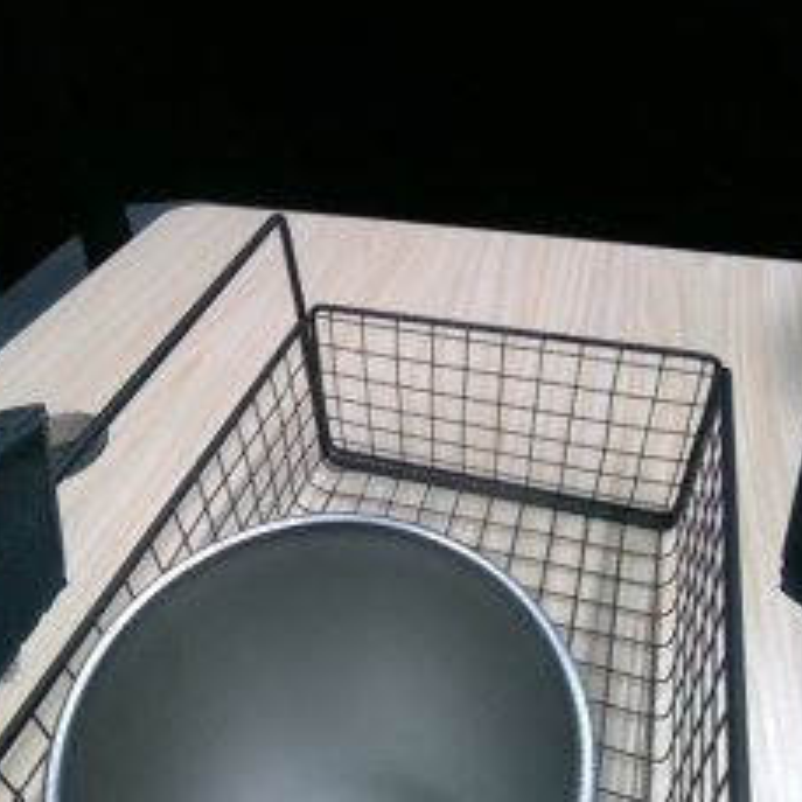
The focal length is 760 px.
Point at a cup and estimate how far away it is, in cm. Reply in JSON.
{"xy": [320, 674], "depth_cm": 16.5}
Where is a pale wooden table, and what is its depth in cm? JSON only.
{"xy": [590, 285], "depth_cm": 42.8}
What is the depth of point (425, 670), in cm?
15.9
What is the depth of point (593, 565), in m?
0.279
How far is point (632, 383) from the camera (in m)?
0.359
